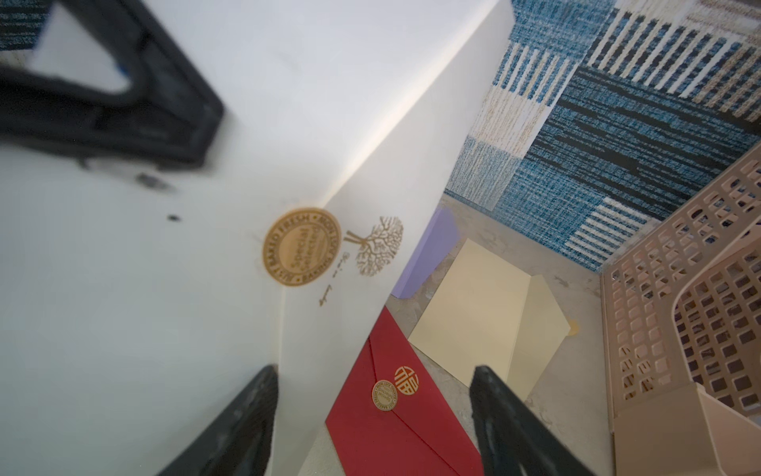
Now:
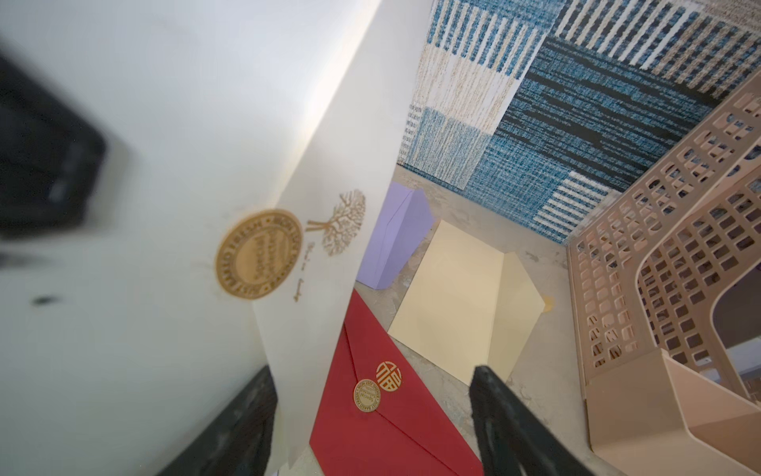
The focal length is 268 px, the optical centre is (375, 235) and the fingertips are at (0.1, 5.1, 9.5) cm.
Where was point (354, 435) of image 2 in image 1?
[370, 430]
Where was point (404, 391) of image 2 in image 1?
[420, 396]
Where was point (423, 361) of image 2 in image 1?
[441, 371]
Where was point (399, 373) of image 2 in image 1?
[417, 378]
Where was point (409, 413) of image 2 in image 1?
[423, 417]
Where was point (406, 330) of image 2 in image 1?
[426, 340]
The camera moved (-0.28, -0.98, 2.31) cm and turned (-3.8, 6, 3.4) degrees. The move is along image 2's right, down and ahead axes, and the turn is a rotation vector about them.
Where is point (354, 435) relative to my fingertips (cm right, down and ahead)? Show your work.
Match in image 1: (370, 430)
Lens distortion: small
Without the rotation = (370, 430) rotated by (3.8, -6, -3.4) degrees = (353, 406)
Disparity in y = 406 - 435 = -29 px
Pixels from centre = 406 - 235 = 171 px
Depth = (focal length × move down - pixels from centre × move ahead) / disparity = (268 × (-0.98) - 171 × 2.31) / (-29) = (-262.64 - 395.01) / (-29) = -657.65 / (-29) = 22.7 cm
Right of the camera ≈ -1.8 cm
Down from the camera ≈ 15.8 cm
From the fingertips = (right, down, depth) - fingertips = (-1.8, 15.8, 22.7) - (0.1, 5.1, 9.5) = (-1.9, 10.7, 13.2) cm
Between the fingers? no
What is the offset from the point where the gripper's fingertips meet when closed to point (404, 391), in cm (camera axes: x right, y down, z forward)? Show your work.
Match in image 1: (420, 396)
Lens distortion: small
Without the rotation = (420, 396) rotated by (3.8, -6, -3.4) degrees = (399, 369)
Disparity in y = 369 - 391 = -22 px
Pixels from centre = 369 - 235 = 134 px
Depth = (focal length × move down - pixels from centre × move ahead) / disparity = (268 × (-0.98) - 134 × 2.31) / (-22) = (-262.64 - 309.54) / (-22) = -572.18 / (-22) = 26.0 cm
Right of the camera ≈ 2.8 cm
Down from the camera ≈ 14.1 cm
From the fingertips = (right, down, depth) - fingertips = (2.8, 14.1, 26.0) - (0.1, 5.1, 9.5) = (2.7, 9.0, 16.5) cm
Between the fingers? no
